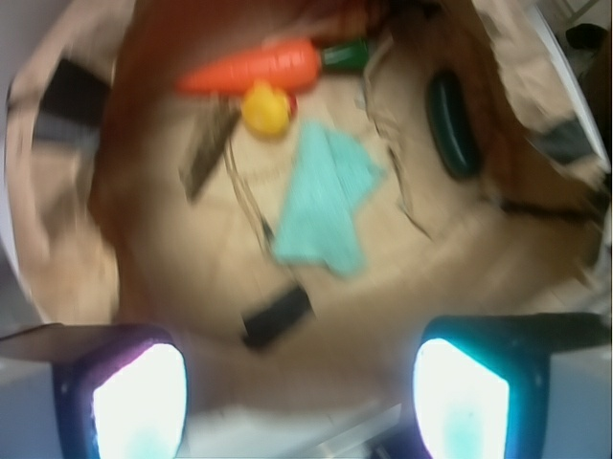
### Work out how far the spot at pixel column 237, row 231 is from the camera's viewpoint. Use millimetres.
Roughly 214 millimeters

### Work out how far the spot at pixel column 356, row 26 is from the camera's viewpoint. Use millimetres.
Roughly 190 millimeters

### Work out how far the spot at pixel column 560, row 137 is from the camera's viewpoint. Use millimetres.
Roughly 120 millimeters

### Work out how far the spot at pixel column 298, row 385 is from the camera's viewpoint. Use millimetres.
Roughly 221 millimeters

